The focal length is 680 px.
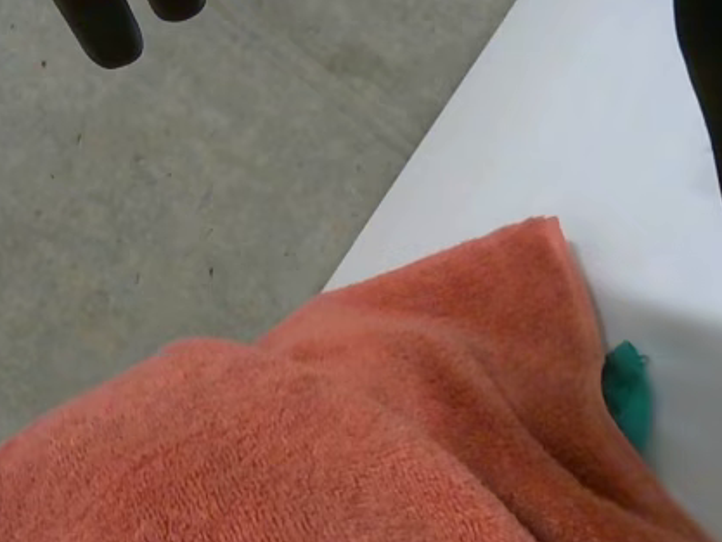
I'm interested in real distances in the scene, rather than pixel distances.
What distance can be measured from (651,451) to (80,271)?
50.5cm

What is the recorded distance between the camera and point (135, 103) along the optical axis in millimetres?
593

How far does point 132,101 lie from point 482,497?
19.81 inches

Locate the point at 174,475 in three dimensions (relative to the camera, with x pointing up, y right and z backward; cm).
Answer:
(-6.6, -6.0, -22.6)

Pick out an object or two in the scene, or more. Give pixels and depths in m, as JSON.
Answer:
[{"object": "green scrap", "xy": [625, 395], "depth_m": 0.266}, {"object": "orange towel", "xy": [310, 492], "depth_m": 0.207}]

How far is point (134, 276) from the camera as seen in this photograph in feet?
2.033

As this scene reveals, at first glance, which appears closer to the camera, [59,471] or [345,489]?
[345,489]

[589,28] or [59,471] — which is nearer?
[59,471]

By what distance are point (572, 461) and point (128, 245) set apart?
472mm

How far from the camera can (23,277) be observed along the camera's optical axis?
0.593 meters

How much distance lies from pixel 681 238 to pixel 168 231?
45.4cm

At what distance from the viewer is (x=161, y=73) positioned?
59.5cm

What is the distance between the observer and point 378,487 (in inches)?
8.17

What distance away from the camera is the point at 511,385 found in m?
0.298

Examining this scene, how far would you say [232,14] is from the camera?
23.75 inches

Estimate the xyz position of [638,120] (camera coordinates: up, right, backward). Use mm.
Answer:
(85, 156, -372)

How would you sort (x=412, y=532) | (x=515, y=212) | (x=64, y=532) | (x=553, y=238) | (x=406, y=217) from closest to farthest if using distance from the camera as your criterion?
(x=412, y=532)
(x=64, y=532)
(x=553, y=238)
(x=515, y=212)
(x=406, y=217)

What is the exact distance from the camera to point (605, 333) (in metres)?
0.304
